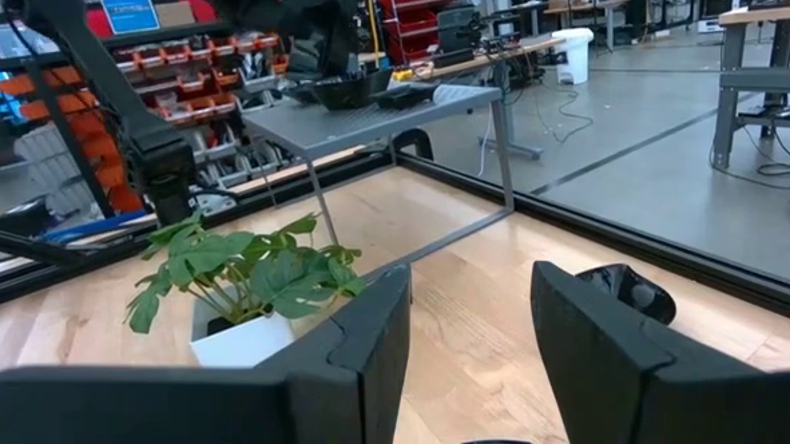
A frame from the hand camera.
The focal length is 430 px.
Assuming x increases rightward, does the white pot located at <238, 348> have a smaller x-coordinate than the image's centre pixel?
yes

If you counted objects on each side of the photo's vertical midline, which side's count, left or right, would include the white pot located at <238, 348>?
left

